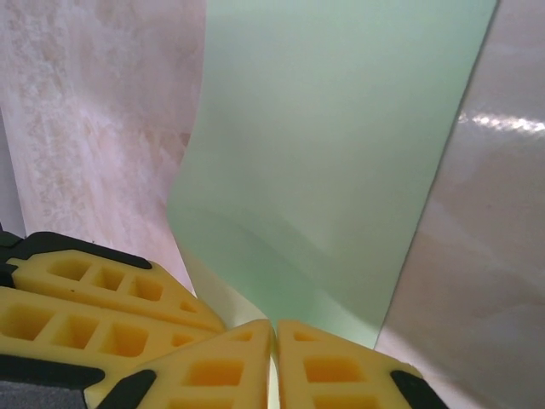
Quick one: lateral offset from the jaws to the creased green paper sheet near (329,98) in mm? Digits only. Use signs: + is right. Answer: 15
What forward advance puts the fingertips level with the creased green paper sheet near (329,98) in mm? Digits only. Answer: 27
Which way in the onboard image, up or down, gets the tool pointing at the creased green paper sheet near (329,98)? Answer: up
